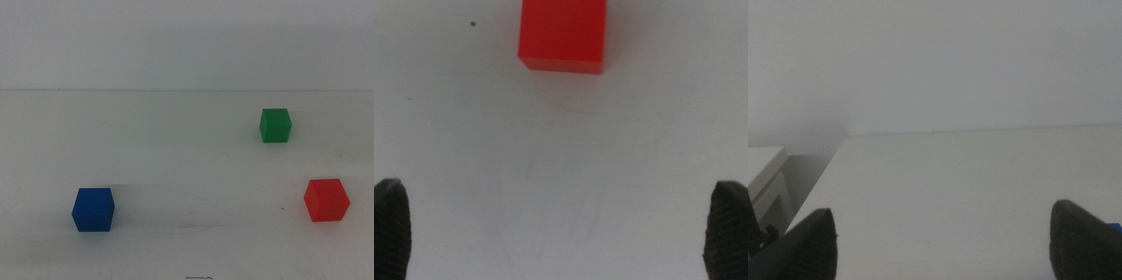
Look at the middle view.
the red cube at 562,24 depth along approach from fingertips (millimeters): 172
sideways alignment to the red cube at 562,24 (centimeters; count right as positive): 1
